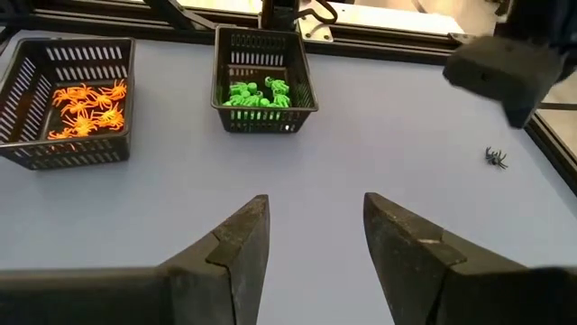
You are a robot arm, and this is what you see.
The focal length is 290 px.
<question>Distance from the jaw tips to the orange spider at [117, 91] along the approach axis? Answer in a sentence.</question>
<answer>I'd say 0.258 m.</answer>
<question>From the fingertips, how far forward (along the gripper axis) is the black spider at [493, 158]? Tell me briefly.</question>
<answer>Around 0.264 m forward.</answer>
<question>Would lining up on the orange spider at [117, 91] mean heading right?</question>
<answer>No</answer>
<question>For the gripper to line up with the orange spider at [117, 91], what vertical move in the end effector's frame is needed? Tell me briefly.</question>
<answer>Should be 0.010 m up.</answer>
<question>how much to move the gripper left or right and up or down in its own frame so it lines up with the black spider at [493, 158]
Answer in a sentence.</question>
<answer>Shift 0.261 m to the right and 0.076 m down.</answer>
